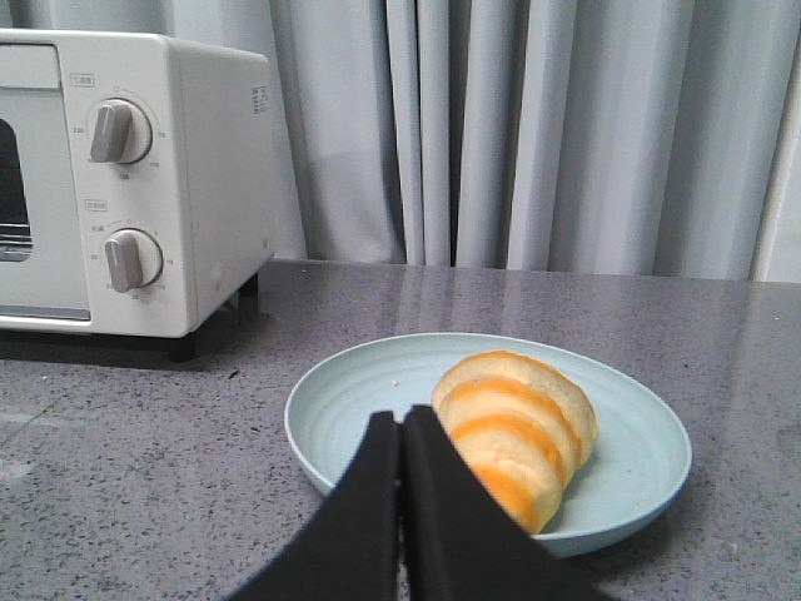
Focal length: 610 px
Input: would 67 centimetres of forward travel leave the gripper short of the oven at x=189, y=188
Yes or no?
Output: no
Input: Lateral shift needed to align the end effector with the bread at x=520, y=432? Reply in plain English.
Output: Best guess: 5.2 centimetres right.
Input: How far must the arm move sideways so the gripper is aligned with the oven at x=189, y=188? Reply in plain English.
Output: Best guess: 12.8 centimetres left.
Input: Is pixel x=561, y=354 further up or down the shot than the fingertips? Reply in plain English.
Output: In the shot, pixel x=561, y=354 appears further up.
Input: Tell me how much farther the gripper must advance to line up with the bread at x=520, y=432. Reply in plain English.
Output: Approx. 13.1 centimetres.
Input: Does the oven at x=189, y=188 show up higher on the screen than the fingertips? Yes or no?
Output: Yes.
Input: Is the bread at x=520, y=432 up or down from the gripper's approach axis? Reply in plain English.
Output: Move down.
